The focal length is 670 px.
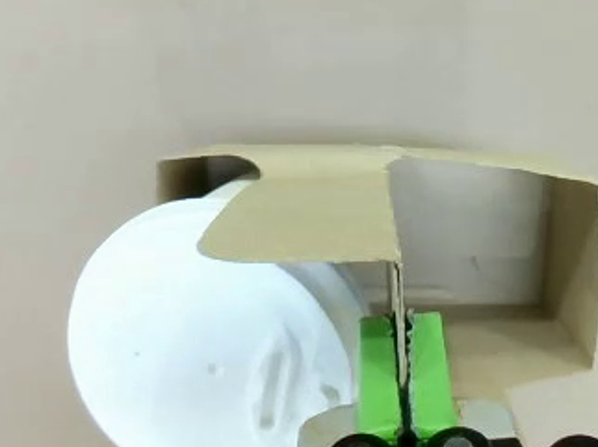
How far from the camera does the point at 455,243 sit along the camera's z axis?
452 millimetres

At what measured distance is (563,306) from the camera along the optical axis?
1.360ft

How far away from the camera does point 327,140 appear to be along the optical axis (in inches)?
17.65

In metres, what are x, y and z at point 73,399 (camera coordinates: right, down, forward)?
(-0.170, 0.132, 0.476)

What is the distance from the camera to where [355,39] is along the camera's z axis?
44.0 centimetres

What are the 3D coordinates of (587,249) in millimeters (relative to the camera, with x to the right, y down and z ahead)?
(172, 17, 378)

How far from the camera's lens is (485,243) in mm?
451

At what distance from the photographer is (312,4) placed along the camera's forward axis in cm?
43.8

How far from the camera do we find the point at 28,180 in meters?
0.459

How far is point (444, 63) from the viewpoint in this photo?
43.9 centimetres

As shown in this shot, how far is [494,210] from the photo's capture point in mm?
448

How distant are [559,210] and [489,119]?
0.079 m

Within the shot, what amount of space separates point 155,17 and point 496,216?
27.3 centimetres

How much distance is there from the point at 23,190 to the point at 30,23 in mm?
120

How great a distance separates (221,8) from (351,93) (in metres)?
0.107

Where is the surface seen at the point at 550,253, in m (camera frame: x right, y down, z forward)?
(0.173, 0.021, 0.441)

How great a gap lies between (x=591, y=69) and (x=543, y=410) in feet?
0.828

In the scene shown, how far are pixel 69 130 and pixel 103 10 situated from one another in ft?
0.287
